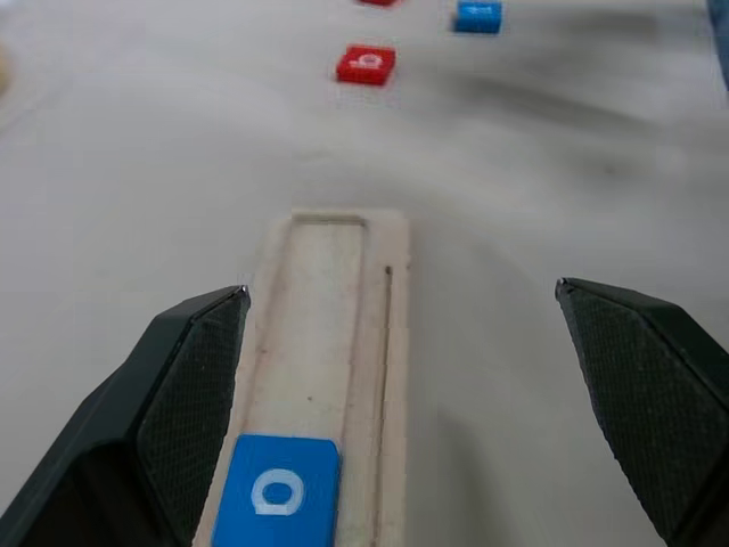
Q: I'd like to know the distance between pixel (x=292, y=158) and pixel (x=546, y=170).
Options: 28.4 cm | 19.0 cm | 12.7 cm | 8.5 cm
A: 12.7 cm
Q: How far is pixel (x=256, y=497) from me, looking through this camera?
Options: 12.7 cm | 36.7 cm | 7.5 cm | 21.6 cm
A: 12.7 cm
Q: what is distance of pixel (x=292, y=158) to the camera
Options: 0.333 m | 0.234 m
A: 0.234 m
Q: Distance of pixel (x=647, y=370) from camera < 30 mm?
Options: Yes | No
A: No
